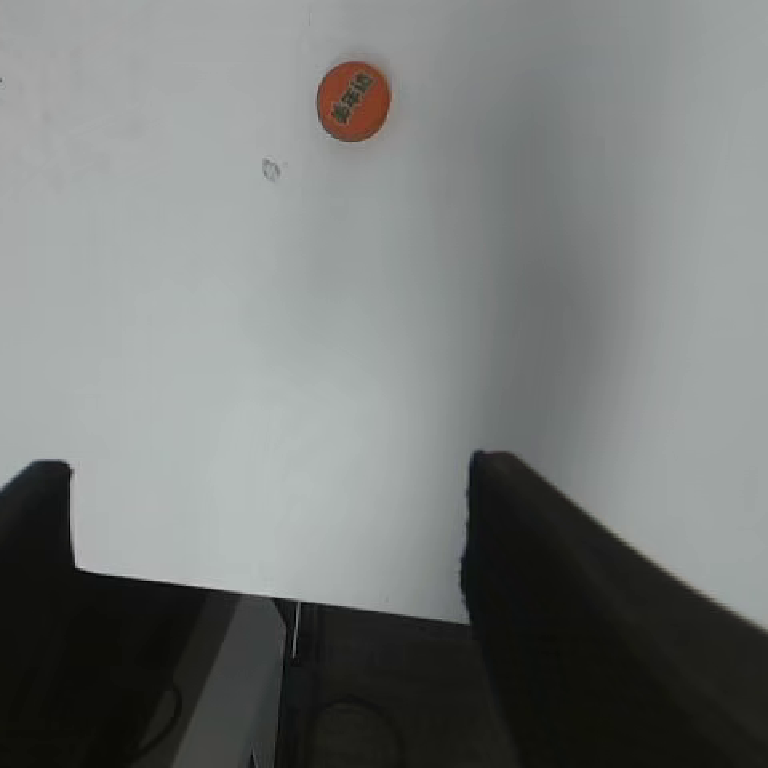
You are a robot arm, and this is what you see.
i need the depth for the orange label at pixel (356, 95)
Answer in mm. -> 305 millimeters
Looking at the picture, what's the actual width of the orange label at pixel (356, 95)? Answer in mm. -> 28 millimeters
